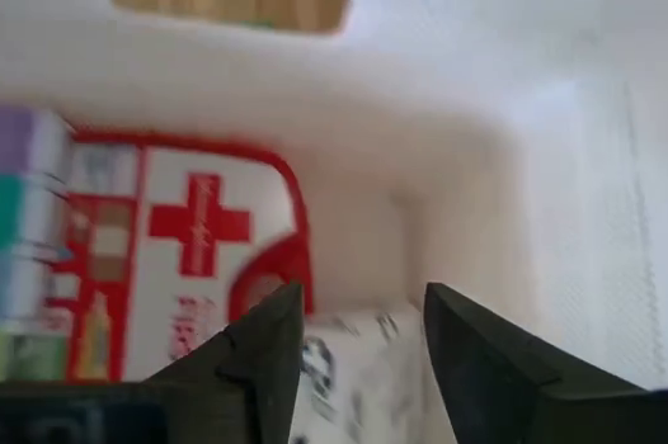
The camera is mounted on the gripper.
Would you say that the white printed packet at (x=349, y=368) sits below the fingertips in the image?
Yes.
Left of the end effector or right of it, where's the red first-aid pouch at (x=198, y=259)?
Left for the red first-aid pouch at (x=198, y=259).
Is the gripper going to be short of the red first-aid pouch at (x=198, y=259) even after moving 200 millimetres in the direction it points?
no
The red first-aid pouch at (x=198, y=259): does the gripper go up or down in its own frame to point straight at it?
It's down in the gripper's frame.
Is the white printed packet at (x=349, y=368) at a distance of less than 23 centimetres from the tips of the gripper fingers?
yes
